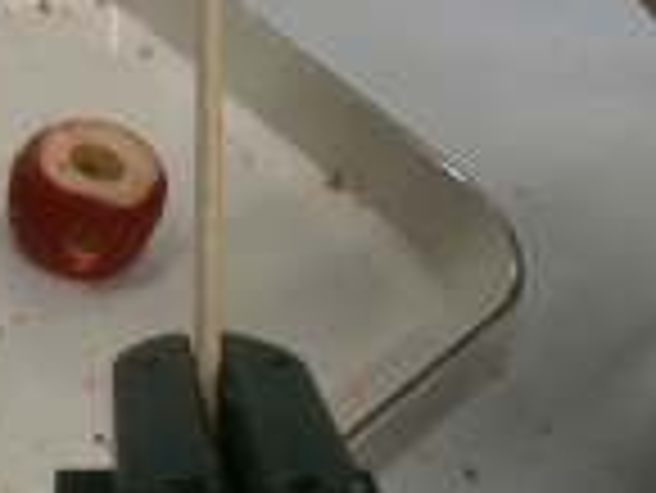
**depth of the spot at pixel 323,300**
0.209 m

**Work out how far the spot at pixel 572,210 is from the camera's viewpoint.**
0.276 m

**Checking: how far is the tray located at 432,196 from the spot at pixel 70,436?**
0.106 m

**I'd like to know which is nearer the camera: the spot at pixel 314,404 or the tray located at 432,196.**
the spot at pixel 314,404

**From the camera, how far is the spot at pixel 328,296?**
0.211 m

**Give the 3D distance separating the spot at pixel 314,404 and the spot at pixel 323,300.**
0.121 m

